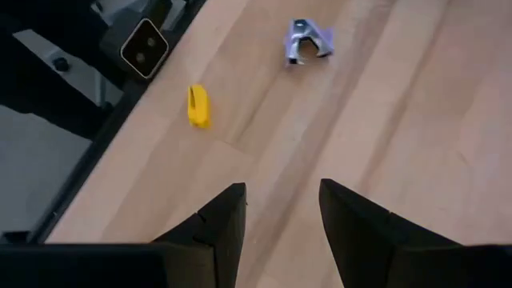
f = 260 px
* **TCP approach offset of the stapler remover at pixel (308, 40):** 18 centimetres
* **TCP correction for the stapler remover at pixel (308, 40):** right by 4 centimetres and up by 6 centimetres
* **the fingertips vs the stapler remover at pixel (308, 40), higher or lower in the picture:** lower
